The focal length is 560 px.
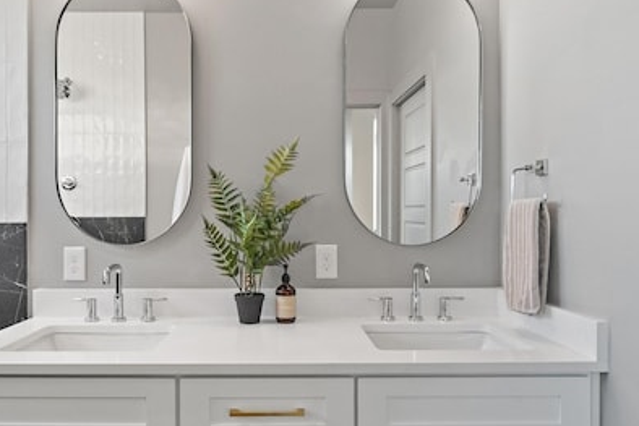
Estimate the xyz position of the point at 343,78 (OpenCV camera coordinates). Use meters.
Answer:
(0.08, -0.46, 1.96)

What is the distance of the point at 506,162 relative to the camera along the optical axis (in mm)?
1968

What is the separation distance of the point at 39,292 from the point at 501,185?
5.34 feet

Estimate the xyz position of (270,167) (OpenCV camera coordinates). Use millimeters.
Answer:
(-167, -150, 1871)

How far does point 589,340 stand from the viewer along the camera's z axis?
4.65 ft

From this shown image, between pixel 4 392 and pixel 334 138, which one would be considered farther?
pixel 334 138

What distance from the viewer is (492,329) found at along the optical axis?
6.00 ft

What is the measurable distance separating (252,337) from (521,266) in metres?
0.80

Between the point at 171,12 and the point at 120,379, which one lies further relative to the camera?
the point at 171,12

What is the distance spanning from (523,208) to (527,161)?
22 centimetres

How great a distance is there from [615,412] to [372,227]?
34.8 inches

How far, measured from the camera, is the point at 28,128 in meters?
1.86

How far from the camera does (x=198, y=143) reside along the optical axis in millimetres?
1924

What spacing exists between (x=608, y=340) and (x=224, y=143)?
50.1 inches

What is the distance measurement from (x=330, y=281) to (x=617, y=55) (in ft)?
3.49

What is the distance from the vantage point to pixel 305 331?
1714mm

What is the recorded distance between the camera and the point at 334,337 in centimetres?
163

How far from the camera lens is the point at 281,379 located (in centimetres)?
134

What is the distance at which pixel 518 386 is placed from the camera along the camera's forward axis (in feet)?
4.55

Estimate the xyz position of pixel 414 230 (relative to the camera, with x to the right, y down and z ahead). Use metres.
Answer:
(0.32, 0.06, 1.97)

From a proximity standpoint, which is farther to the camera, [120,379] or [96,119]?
[96,119]
